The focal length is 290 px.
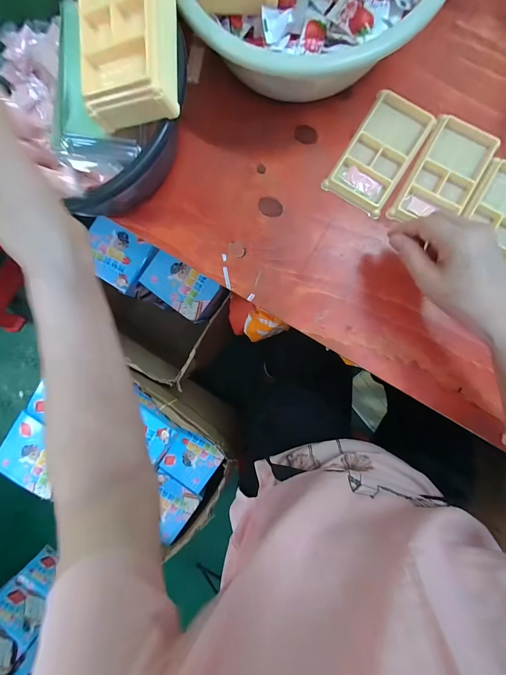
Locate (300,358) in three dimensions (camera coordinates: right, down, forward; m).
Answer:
(0.142, 0.062, 0.859)

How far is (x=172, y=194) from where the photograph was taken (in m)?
0.381

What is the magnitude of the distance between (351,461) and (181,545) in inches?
23.18

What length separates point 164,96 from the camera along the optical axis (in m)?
0.248

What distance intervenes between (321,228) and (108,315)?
0.270m

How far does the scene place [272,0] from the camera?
29.6cm

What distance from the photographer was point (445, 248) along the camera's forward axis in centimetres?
26.4

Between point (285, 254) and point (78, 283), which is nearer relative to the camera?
point (78, 283)

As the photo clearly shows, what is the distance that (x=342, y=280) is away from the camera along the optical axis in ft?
1.184

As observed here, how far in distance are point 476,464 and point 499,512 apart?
0.073m

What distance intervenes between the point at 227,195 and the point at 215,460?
0.645 m

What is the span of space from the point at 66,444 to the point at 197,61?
0.468 metres

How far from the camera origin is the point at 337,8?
0.302m

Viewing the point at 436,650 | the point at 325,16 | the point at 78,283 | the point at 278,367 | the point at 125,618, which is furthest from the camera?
the point at 278,367

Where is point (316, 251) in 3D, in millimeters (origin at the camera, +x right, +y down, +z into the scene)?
(80, -109, 366)

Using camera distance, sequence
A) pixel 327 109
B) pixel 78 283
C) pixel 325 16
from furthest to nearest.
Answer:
pixel 327 109 → pixel 325 16 → pixel 78 283

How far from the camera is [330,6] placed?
0.302 metres

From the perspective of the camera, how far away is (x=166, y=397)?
723mm

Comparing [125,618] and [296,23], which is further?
[296,23]

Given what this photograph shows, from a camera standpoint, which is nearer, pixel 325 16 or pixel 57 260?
pixel 57 260

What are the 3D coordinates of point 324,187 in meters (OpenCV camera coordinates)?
(0.089, -0.188, 0.363)

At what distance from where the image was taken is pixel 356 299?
0.359 meters

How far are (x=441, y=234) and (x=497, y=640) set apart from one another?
297 millimetres
